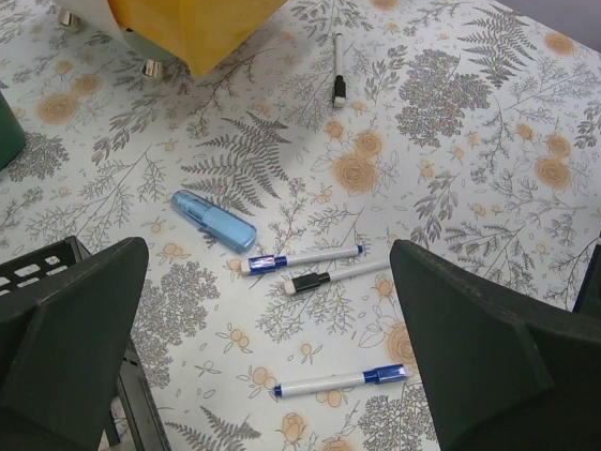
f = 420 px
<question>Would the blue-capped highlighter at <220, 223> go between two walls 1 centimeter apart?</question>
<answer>no</answer>
